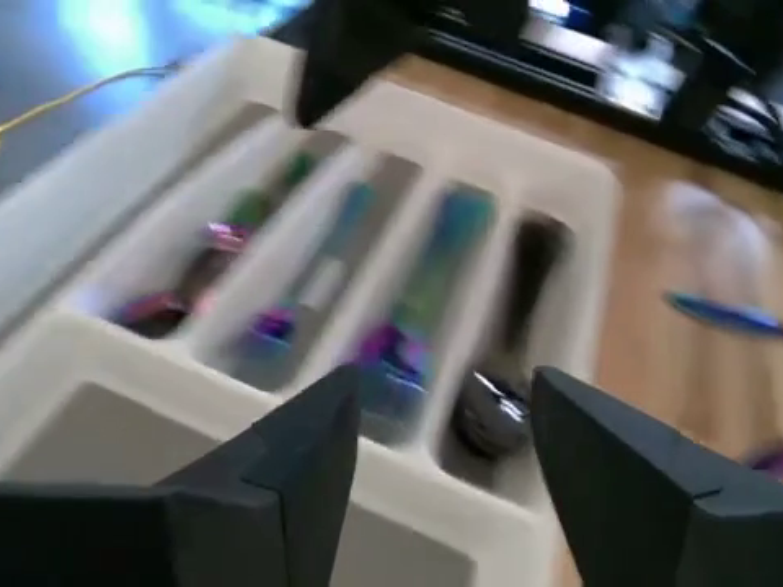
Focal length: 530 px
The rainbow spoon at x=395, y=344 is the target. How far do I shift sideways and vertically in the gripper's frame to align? The in-plane displacement from the gripper axis to the rainbow spoon at x=395, y=344 amounts to 9 mm to the left and 70 mm down.
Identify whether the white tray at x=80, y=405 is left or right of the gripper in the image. It's left for the white tray at x=80, y=405.
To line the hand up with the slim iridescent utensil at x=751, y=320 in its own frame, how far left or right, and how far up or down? It's 248 mm to the right and 88 mm down.
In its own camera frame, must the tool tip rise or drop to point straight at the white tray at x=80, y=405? Down, in its own frame.
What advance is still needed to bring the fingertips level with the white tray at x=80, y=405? It's 124 mm.
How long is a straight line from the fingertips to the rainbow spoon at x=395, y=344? It's 187 mm.
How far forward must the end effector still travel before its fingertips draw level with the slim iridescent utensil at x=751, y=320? Approximately 254 mm.
